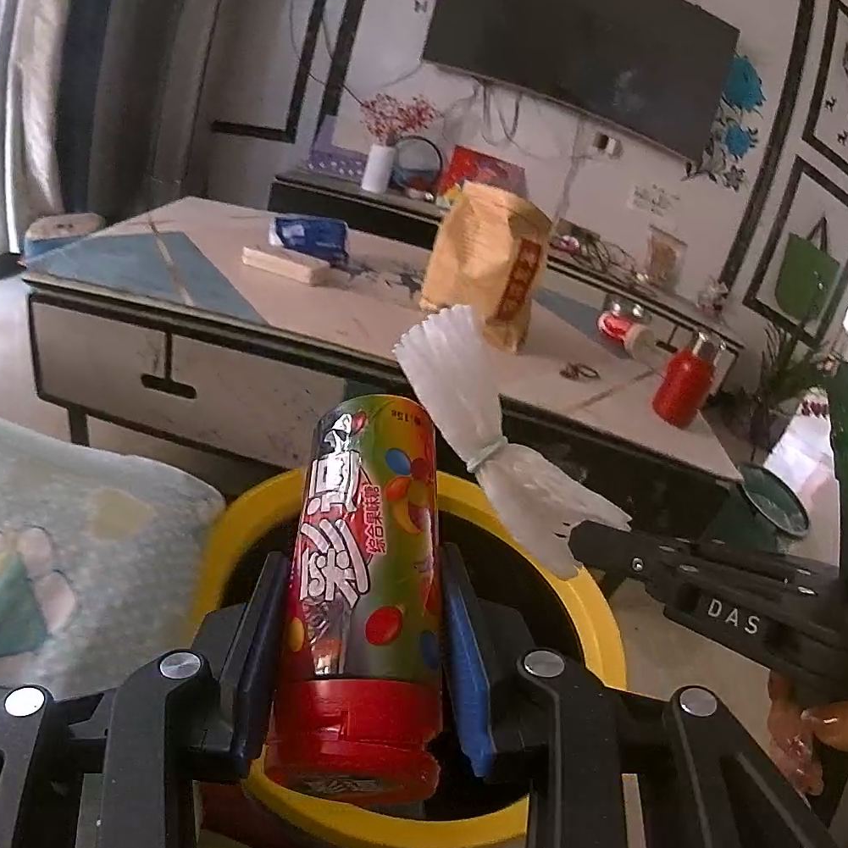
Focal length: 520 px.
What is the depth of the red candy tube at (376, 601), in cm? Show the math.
Actual span ≈ 3.1 cm
Edges: (288, 590), (441, 610)
Apparent span = sqrt((441 - 288)^2 + (610 - 590)^2) = 154 px
Depth = focal length * actual span / apparent span = 520 * 3.1 / 154 = 10.5 cm
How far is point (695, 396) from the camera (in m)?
0.781
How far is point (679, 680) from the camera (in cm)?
91.9
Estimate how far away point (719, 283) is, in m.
1.862
